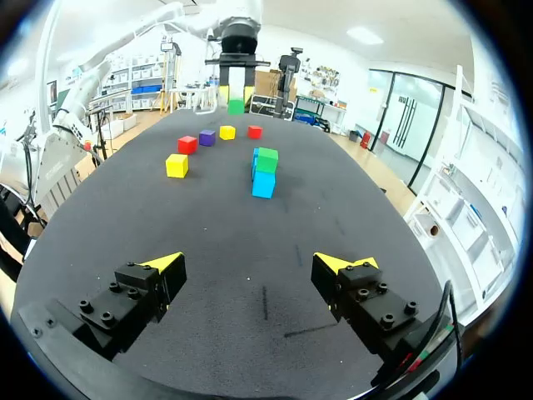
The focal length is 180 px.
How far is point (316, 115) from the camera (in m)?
3.931
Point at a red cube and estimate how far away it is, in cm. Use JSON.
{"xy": [187, 143], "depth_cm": 33.0}
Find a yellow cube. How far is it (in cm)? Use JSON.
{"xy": [178, 162], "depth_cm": 26.0}
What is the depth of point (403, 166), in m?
2.814
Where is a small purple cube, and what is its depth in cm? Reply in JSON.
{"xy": [208, 137], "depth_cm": 38.0}
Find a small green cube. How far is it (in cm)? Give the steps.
Location: (267, 158)
Opposite edges: (257, 158), (277, 162)
Apparent span = √((277 - 257)² + (162 - 158)²) = 20 px
Actual span ≈ 3.1 cm
Distance = focal length × actual span / apparent span = 180 × 3.1 / 20 = 27.9 cm
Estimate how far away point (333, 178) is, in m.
0.368
